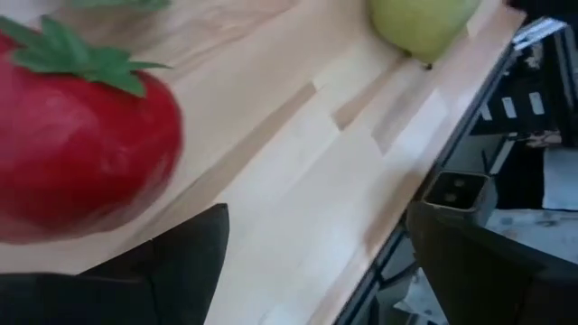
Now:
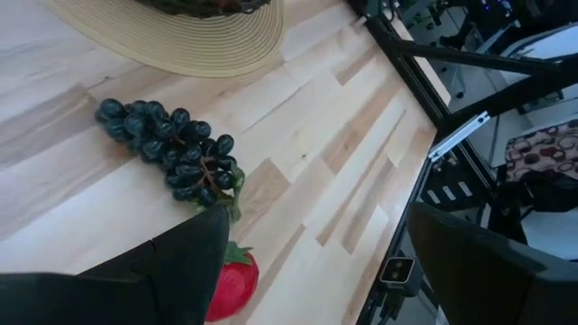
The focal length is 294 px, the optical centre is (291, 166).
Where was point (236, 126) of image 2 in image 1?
out of view
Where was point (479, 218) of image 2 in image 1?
[494, 156]
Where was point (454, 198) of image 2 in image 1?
[515, 115]
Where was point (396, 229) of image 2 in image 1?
[453, 132]
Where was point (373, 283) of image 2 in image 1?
[408, 204]
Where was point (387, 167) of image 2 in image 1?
[460, 34]
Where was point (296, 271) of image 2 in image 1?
[288, 163]
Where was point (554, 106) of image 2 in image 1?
out of view
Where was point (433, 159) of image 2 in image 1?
[517, 45]
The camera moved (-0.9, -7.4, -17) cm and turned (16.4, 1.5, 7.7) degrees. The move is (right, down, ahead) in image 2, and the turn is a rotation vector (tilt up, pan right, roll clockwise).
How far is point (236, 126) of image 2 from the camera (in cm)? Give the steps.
In image 1: out of view, so can't triangulate
Depth by eye ≈ 36.4 cm
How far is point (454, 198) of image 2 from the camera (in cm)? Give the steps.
In image 1: (515, 115)
Lens distortion: small
With the camera's turn undone = (515, 115) rotated by (-16.4, -1.5, -7.7) degrees = (495, 172)
Shift in x = 495 - 454 = 41 px
Pixels from centre = 495 - 291 = 204 px
Depth = (focal length · move right - pixels from centre · move ahead) / shift = (294 · (-0.9) - 204 · (-17)) / 41 = (-264.6 - (-3468)) / 41 = 3203.4 / 41 = 78.1 cm
